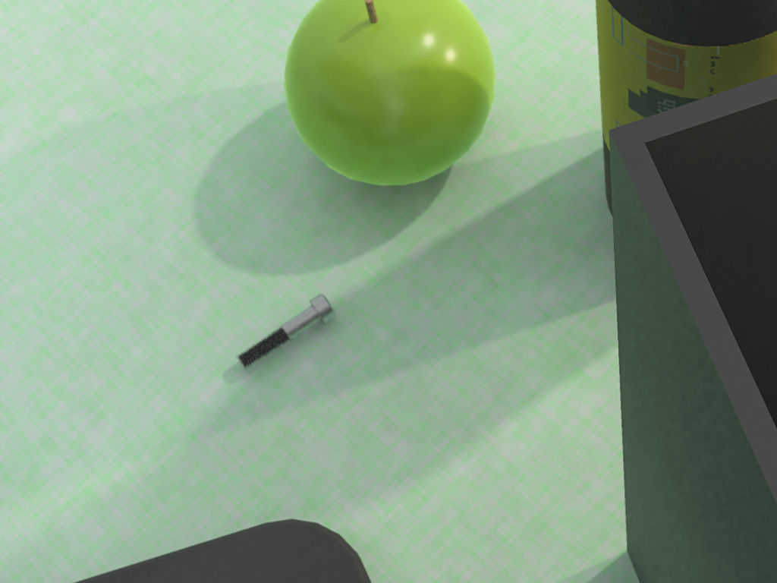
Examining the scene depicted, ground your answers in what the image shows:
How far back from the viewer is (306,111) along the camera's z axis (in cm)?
46.2

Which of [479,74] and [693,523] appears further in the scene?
[479,74]

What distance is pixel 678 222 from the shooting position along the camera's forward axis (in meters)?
0.227

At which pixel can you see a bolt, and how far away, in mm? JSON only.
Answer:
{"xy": [290, 329], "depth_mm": 472}

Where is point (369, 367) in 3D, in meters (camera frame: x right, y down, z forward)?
(-0.006, 0.024, 0.469)

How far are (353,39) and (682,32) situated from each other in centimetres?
12.1

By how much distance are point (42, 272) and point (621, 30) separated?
0.225 m

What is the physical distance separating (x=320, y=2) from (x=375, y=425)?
135 millimetres

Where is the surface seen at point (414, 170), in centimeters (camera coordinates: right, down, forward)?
(0.8, -3.8, 46.7)

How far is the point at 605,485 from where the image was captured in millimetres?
439

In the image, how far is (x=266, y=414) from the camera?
1.533 feet

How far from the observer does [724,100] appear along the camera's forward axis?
0.774 feet

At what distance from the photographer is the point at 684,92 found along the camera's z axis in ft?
1.267

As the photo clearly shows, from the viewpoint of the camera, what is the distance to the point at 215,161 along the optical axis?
515 mm

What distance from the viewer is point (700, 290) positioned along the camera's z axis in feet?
0.726

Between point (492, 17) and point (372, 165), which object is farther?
point (492, 17)

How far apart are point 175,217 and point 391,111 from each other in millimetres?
98

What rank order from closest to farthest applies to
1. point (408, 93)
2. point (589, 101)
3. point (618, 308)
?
point (618, 308)
point (408, 93)
point (589, 101)
